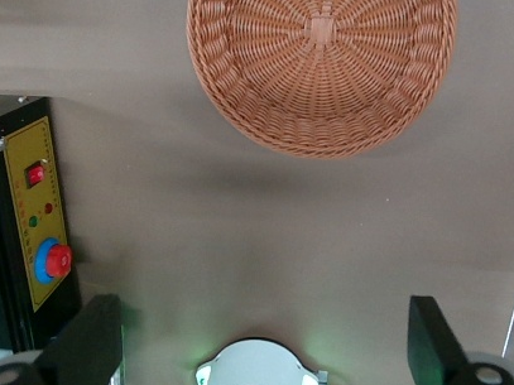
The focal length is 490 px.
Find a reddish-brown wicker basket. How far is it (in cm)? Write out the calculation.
Location: (322, 8)
Edges: (188, 20), (455, 20)
Size in the image = 455 - 188 = 267 px
Actual size ≈ 28.7 cm
Distance from the camera = focal length * actual size / size in the image = 490 * 28.7 / 267 = 52.7 cm
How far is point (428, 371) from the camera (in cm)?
12.3
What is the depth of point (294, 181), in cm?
65.3
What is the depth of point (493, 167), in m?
0.635
